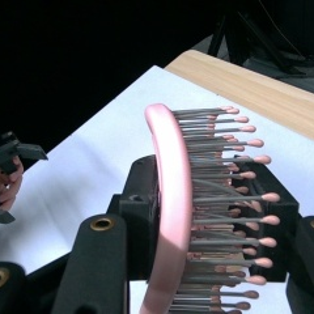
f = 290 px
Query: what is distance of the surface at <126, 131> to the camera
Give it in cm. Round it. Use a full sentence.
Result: From the viewpoint of this photo, the surface at <126, 131> is 55cm away.
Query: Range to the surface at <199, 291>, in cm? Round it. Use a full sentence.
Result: The camera is separated from the surface at <199, 291> by 8cm.
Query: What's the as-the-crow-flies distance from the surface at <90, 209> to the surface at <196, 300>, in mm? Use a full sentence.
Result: Taking depth into account, the surface at <90, 209> and the surface at <196, 300> are 414mm apart.
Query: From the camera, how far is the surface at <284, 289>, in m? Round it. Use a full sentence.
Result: The surface at <284, 289> lies at roughly 0.31m from the camera.
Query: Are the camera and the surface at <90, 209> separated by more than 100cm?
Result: no
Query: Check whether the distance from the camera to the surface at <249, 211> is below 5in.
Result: yes
